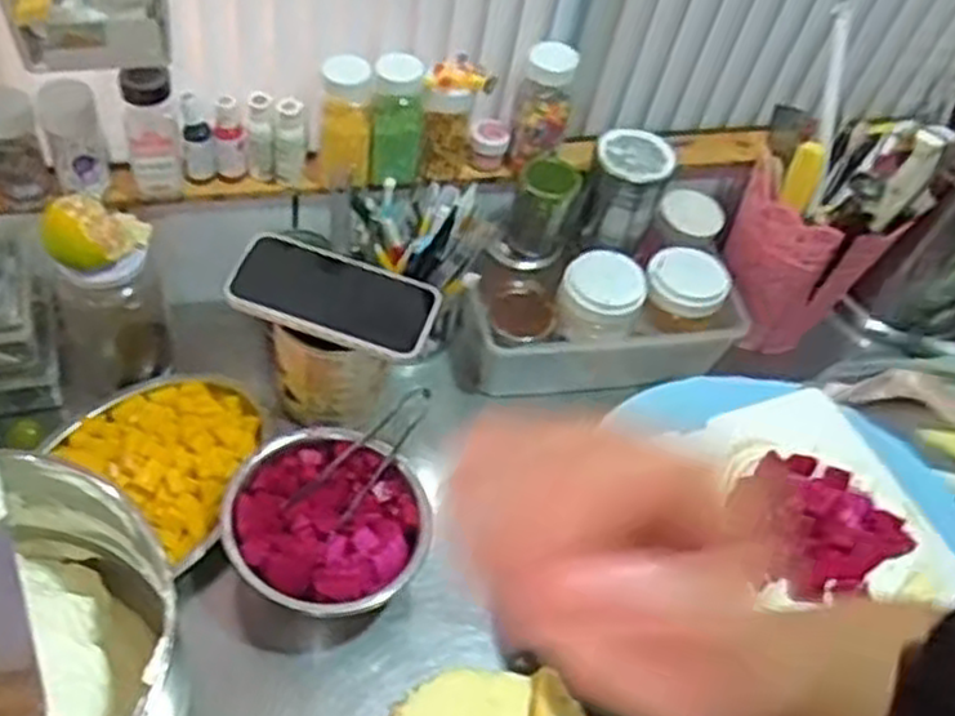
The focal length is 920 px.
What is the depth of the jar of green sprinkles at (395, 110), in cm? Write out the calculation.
Opposite edges: (401, 52), (393, 185)
Physical size ≈ 11.0 cm
Apparent size = √((401 - 393)² + (185 - 52)²) = 133 px
Distance = focal length × physical size / apparent size = 920 × 11.0 / 133 = 76.1 cm
